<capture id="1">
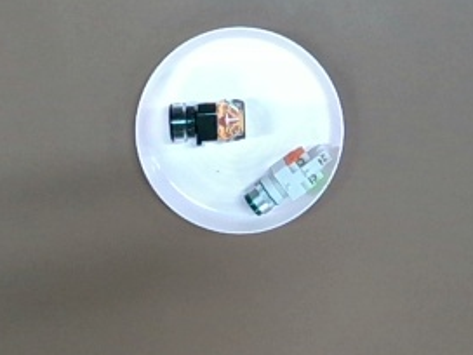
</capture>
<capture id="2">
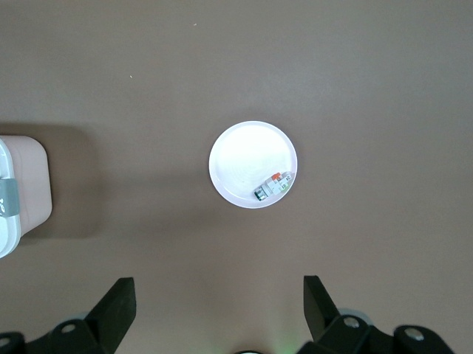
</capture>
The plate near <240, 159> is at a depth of 61.0 centimeters.
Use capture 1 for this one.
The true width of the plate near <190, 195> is 18.7 centimeters.
